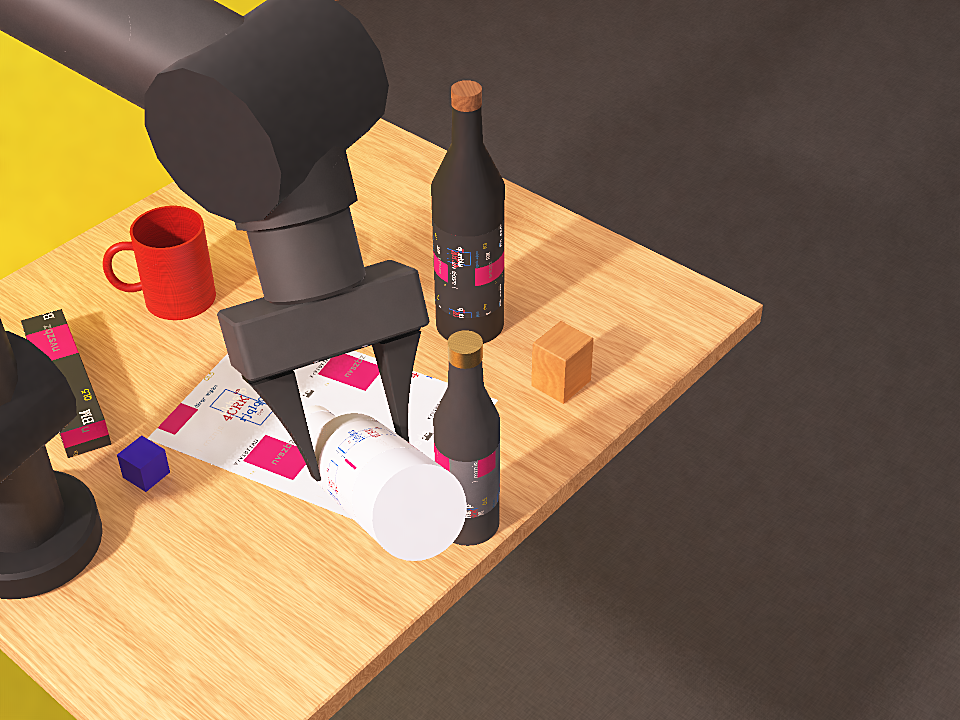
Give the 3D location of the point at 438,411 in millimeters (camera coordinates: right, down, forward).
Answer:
(-37, 46, 1219)

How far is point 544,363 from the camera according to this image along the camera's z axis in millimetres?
1426

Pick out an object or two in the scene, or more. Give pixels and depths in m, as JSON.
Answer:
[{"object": "block", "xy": [143, 463], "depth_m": 1.338}]

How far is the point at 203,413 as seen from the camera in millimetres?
1436

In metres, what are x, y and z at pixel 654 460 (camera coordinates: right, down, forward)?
(0.328, 0.189, 2.585)

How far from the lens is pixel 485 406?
1.21m

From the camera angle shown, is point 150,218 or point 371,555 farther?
point 150,218

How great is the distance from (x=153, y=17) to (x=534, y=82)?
111.52 inches

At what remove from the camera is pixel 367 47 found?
85.4 cm

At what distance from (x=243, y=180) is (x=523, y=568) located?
1.66m

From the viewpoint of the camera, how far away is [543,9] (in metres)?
3.87

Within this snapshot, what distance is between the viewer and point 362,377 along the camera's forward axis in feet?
4.84

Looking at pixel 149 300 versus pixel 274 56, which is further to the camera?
pixel 149 300

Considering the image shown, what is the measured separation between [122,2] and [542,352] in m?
0.69

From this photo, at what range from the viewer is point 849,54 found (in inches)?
144.88

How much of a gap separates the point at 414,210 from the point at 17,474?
65.8cm

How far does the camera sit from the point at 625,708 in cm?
218.7

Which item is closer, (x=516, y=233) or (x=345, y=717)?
(x=516, y=233)
